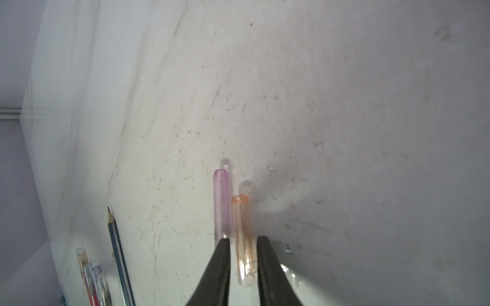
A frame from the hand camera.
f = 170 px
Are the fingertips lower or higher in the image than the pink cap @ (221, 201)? The fingertips are lower in the image.
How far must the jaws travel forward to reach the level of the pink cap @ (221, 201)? Approximately 19mm.
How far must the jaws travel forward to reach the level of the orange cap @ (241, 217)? Approximately 10mm.
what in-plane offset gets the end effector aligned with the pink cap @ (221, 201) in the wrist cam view Jog 13mm to the left and 13mm up.
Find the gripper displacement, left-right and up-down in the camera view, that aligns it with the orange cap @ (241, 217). Slide 1mm to the left and 10mm up.
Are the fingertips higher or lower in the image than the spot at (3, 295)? In the image, the fingertips appear higher than the spot at (3, 295).
